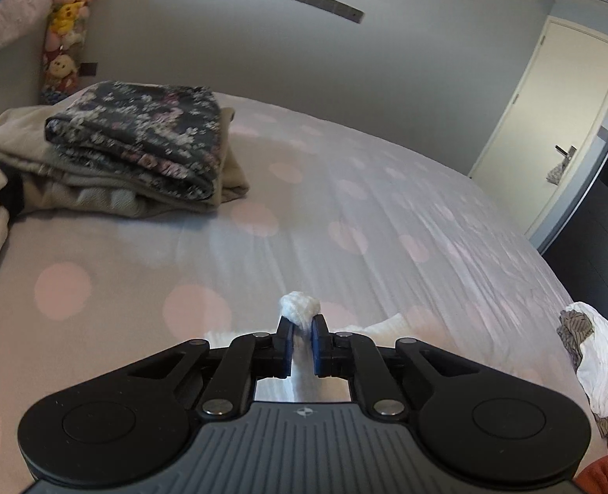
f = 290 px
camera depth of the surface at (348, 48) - 144.7 centimeters
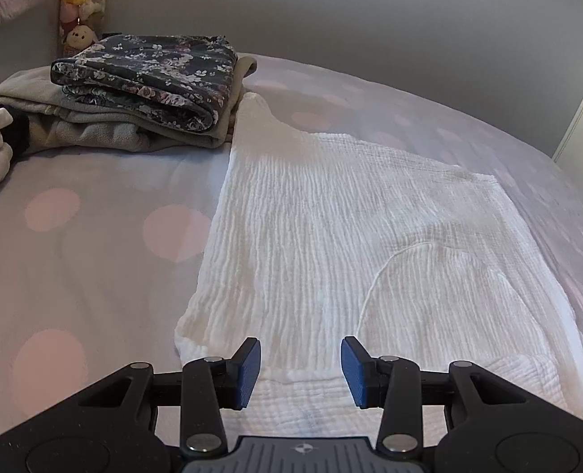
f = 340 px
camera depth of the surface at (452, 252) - 36.6 centimeters
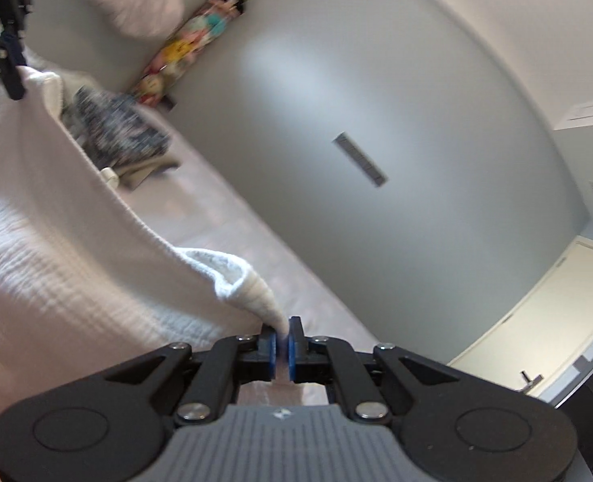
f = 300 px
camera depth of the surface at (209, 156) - 207.9 centimeters
